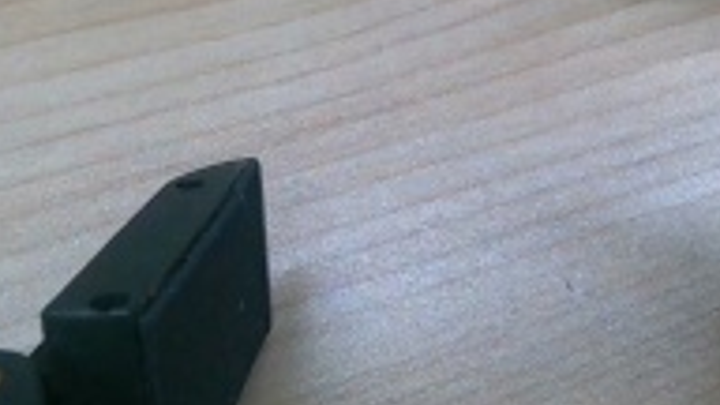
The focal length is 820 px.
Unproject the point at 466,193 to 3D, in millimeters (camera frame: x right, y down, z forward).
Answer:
(16, -1, 116)

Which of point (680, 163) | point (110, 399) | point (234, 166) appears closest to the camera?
point (110, 399)

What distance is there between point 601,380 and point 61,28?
99 mm

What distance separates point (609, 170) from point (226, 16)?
6.6 cm

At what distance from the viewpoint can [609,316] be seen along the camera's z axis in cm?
10.6

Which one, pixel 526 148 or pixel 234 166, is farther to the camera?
pixel 526 148

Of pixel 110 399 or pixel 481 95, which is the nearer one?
pixel 110 399

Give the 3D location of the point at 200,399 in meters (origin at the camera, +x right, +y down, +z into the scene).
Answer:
(-0.015, 0.018, 0.079)

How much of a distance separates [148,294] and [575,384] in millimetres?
58

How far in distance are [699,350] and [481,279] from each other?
0.030 meters

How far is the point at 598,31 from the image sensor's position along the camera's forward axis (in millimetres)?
127

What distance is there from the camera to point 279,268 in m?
0.114

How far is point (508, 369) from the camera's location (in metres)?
0.104

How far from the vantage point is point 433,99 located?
0.124 metres

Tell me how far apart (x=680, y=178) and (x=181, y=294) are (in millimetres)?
75

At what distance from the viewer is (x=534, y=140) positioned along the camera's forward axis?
11.9cm

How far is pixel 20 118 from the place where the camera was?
0.128m

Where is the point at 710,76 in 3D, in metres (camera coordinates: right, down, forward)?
(0.055, -0.020, 0.122)

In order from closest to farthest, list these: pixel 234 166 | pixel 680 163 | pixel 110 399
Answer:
pixel 110 399, pixel 234 166, pixel 680 163

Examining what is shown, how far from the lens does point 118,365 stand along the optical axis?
6.8 centimetres

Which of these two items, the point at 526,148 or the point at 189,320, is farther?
the point at 526,148

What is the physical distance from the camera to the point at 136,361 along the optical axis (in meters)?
0.068
